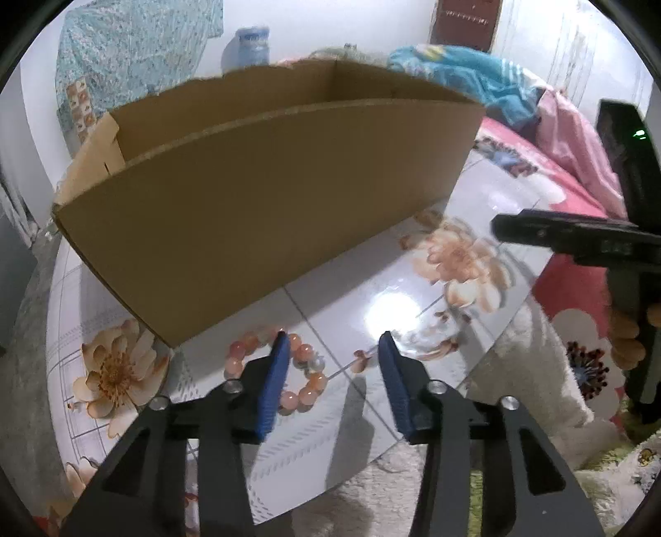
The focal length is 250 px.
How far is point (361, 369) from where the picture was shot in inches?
5.48

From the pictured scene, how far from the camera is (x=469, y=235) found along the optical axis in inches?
8.47

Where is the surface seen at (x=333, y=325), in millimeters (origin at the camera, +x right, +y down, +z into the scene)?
(1, 29, 154)

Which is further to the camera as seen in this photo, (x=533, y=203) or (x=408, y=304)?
(x=533, y=203)

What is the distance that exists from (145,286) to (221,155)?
0.214ft

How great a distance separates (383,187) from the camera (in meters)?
0.156

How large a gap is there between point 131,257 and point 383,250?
167 mm

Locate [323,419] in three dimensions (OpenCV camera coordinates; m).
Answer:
(-0.004, 0.075, 0.121)

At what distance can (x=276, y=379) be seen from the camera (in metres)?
0.092

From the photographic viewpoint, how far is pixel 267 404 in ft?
0.251

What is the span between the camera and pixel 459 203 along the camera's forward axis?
9.66 inches

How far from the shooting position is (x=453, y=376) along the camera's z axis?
13.8 centimetres

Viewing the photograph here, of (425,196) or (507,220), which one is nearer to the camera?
(507,220)

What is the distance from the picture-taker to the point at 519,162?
0.953 feet

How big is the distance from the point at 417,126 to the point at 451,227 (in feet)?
0.394

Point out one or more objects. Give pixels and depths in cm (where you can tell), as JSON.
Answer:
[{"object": "box", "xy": [265, 198], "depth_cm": 10.3}, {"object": "bracelet", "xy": [307, 371]}]

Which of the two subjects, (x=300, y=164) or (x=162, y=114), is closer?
(x=300, y=164)

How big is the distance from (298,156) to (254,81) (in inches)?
8.64
